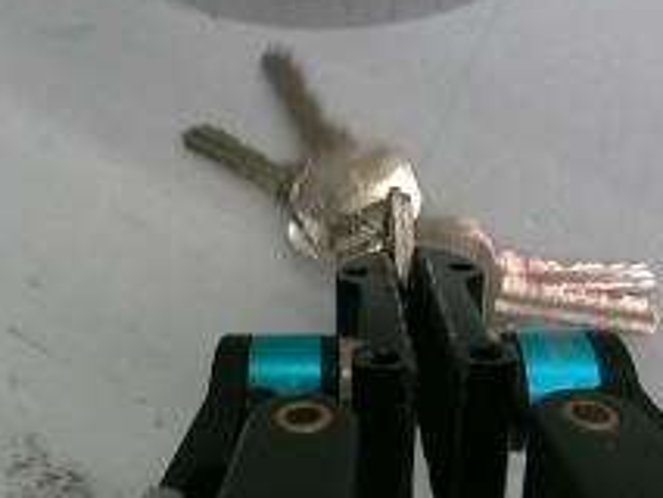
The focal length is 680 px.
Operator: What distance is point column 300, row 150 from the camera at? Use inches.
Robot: roughly 5.9 in
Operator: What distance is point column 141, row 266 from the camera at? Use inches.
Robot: roughly 5.8 in
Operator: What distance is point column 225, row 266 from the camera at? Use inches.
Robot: roughly 5.7 in
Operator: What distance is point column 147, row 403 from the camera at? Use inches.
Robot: roughly 5.4 in
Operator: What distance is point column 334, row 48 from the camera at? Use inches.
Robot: roughly 6.1 in
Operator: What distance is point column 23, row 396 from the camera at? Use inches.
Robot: roughly 5.6 in
